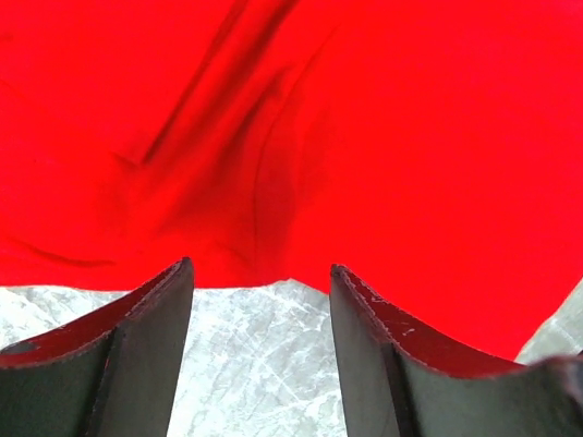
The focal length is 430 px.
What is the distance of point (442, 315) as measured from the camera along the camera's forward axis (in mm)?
228

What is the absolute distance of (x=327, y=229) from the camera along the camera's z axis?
19.6 cm

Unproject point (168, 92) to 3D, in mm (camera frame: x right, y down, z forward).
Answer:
(-47, -48, 161)

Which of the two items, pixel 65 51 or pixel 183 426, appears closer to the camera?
pixel 65 51

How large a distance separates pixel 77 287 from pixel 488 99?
0.197m

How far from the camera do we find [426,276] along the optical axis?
0.711 ft

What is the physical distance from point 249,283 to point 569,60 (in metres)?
0.175

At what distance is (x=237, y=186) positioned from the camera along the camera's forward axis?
0.181 meters

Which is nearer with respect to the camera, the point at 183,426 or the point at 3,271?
the point at 3,271

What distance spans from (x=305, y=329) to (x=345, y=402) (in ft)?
0.314

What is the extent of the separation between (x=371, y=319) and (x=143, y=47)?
0.414ft

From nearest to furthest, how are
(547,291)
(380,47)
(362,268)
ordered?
(380,47) → (362,268) → (547,291)

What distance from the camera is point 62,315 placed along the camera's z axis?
0.607 ft

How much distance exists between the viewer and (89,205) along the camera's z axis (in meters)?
0.169

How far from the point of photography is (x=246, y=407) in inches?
8.82

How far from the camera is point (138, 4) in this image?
0.150 m

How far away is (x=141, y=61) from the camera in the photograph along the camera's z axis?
6.13 inches

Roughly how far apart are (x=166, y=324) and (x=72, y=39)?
0.108m

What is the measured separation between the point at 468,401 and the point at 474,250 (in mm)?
186

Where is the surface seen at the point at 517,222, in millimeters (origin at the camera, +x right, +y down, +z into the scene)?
(114, 2, 217)

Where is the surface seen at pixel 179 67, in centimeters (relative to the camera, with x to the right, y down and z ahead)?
(-4.2, -5.7, 15.9)

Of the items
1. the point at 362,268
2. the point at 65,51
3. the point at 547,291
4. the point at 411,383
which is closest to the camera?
the point at 411,383

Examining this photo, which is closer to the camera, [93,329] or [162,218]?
[93,329]
